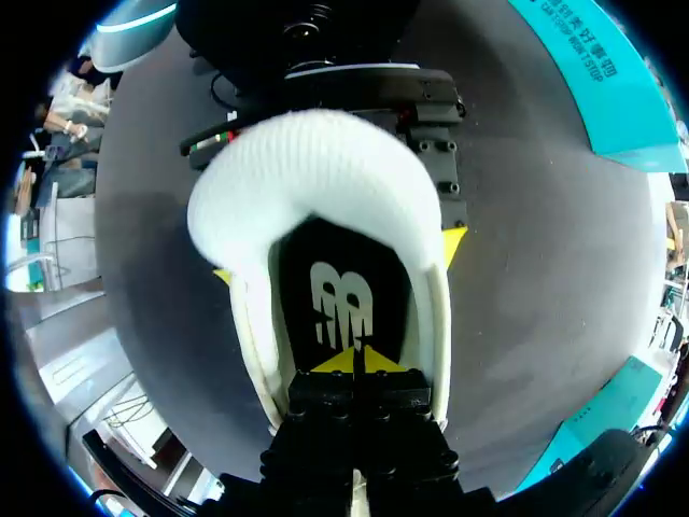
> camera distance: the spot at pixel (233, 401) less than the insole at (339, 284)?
No
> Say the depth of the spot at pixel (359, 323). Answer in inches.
4.2 in
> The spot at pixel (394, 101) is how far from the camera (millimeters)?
73 mm
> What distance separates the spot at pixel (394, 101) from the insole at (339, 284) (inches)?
3.3 in
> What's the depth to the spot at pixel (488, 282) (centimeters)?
15.2 cm
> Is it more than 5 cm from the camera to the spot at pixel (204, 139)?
Yes
